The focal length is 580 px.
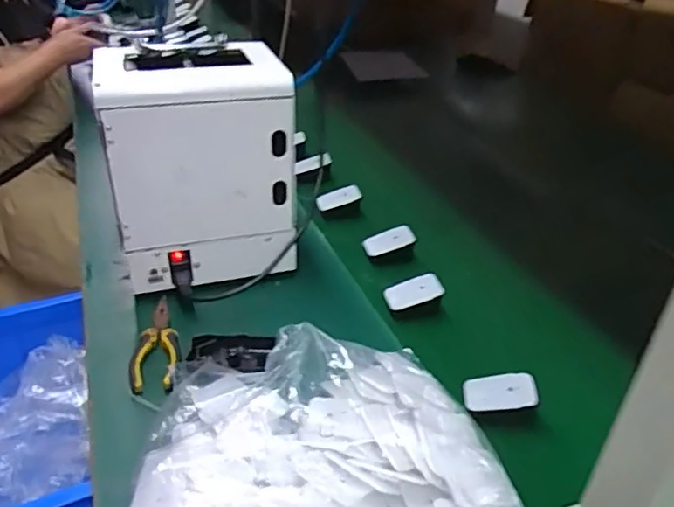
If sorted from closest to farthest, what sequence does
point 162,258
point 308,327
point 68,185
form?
point 308,327
point 162,258
point 68,185

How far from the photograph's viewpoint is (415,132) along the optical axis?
1826mm

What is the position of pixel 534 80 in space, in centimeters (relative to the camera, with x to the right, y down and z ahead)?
(62.3, -54.3, 183.7)

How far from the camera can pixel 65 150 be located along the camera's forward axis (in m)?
1.43

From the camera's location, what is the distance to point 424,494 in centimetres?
49.8

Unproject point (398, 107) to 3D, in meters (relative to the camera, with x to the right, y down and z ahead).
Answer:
(0.188, -0.444, 1.779)

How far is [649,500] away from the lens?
329mm

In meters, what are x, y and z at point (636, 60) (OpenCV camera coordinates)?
(0.834, -0.537, 1.627)

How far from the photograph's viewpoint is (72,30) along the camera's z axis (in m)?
1.31

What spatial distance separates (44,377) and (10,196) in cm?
73.0

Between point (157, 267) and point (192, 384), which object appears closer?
point (192, 384)

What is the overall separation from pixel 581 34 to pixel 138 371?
5.474ft

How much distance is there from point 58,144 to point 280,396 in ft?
3.87

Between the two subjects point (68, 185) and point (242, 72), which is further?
point (68, 185)

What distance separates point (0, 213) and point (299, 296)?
95.1 cm

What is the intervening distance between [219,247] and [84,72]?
96.4 centimetres

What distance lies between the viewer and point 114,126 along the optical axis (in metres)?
0.62

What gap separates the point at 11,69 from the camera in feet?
3.87

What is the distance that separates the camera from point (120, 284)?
0.77 metres

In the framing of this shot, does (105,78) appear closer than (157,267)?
Yes

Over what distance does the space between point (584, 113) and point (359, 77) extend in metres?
0.67

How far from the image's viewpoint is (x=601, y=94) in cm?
169.1

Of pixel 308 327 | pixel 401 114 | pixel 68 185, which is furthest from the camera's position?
pixel 401 114
